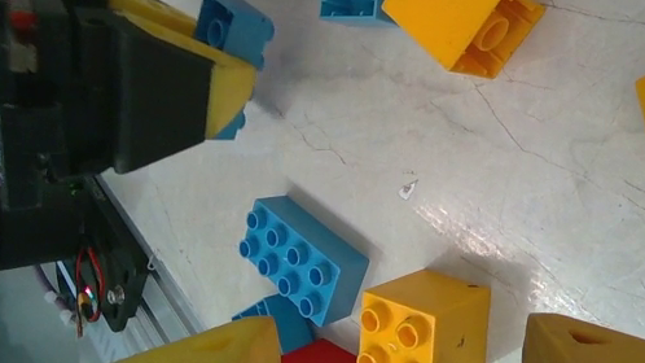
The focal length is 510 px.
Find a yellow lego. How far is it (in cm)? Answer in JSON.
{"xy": [424, 339], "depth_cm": 16.6}
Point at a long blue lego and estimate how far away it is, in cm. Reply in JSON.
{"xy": [305, 257], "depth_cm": 22.8}
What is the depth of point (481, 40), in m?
0.171
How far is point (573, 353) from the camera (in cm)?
7.3
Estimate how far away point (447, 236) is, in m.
0.205
